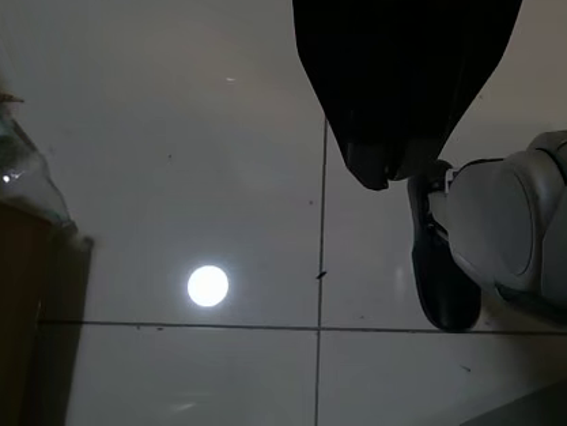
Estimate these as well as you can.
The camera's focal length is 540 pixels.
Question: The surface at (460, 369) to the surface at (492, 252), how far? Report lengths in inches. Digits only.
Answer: 13.4

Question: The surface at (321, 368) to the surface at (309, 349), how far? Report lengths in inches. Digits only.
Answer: 1.0

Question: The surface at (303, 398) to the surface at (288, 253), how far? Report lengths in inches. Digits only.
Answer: 6.3

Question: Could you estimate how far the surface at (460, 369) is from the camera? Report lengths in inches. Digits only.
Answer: 22.3

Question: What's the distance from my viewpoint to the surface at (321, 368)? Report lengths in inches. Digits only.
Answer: 22.6

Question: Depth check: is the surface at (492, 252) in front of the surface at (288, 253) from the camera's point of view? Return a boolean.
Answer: true

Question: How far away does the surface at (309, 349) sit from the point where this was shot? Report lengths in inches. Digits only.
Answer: 22.9

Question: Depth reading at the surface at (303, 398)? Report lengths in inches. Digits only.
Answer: 22.4

